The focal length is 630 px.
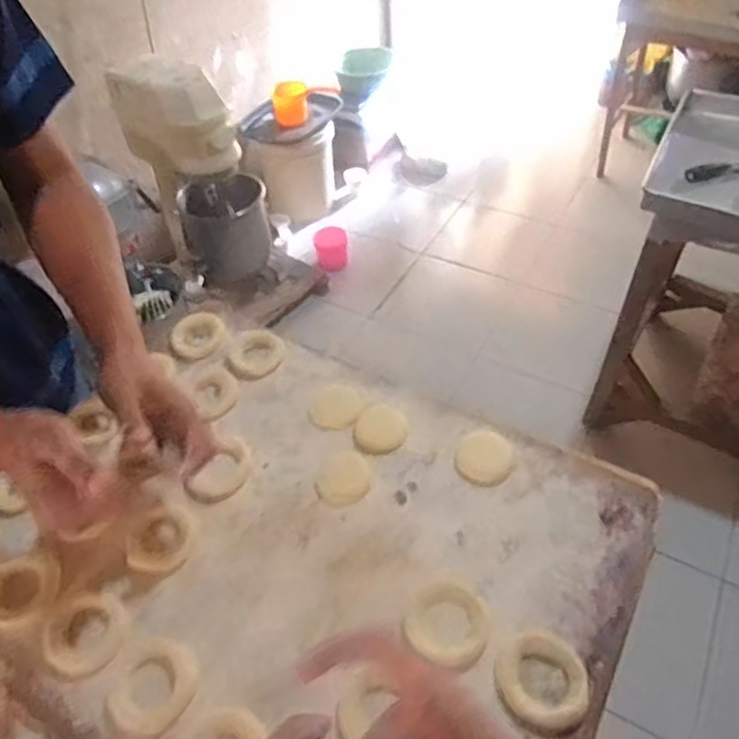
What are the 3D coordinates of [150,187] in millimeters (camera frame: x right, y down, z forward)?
(-676, -565, 1934)

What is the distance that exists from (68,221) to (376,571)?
18.91 inches

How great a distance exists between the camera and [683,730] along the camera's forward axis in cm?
129.4

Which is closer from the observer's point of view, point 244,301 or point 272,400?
point 272,400

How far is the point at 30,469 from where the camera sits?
484 millimetres

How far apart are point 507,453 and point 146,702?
0.378m

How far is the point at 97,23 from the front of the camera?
181.4 centimetres

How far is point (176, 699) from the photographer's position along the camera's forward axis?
0.503 meters

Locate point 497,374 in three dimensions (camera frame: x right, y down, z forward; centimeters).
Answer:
(42.1, 1.6, 204.6)

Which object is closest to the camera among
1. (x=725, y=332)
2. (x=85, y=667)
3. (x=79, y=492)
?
(x=79, y=492)

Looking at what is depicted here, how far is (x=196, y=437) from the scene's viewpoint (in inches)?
22.09

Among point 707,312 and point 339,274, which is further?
point 339,274

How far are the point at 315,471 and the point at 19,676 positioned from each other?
29.6cm

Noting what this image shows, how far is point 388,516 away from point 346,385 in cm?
17.1

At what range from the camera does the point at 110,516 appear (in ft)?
1.994

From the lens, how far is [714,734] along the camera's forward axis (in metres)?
1.294

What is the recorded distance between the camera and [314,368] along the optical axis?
2.399 feet

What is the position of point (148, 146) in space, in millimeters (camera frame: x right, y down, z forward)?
(-641, -648, 1807)

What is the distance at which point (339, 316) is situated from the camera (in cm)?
215.3

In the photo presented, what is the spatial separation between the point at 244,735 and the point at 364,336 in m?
1.714

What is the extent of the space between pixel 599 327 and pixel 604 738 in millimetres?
1247

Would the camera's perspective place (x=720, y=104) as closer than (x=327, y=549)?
No

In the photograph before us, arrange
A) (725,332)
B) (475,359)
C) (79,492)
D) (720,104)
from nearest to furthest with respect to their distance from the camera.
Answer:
(79,492)
(720,104)
(725,332)
(475,359)
